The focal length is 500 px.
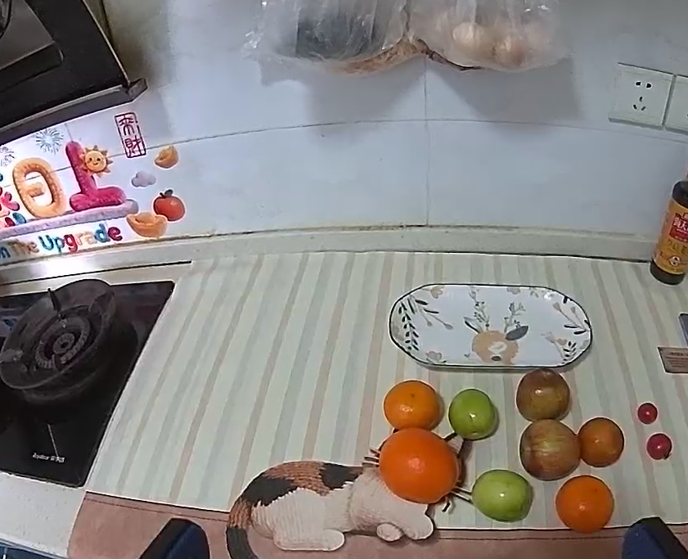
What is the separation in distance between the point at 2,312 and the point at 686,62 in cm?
129.1

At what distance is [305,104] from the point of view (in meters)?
0.694

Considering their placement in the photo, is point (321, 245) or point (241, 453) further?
point (321, 245)

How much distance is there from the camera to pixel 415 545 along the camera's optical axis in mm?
448

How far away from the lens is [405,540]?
1.492ft

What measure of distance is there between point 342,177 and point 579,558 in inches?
24.14

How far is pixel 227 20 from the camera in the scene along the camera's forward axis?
2.025 feet

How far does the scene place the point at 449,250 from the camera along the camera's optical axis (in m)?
0.811

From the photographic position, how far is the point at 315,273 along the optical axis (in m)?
0.809

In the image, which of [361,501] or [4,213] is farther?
[4,213]

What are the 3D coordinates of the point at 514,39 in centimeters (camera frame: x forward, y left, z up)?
(49.5, -17.7, 27.7)

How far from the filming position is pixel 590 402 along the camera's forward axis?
1.804ft

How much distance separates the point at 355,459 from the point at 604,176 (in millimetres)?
550

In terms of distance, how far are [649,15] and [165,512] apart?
2.847ft

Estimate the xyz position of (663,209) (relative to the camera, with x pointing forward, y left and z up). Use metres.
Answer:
(0.692, -0.506, 0.137)

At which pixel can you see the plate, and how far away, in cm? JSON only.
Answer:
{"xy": [565, 309], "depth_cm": 65.3}

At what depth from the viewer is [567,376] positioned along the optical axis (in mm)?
584

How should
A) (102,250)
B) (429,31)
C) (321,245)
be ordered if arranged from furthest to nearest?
1. (102,250)
2. (321,245)
3. (429,31)
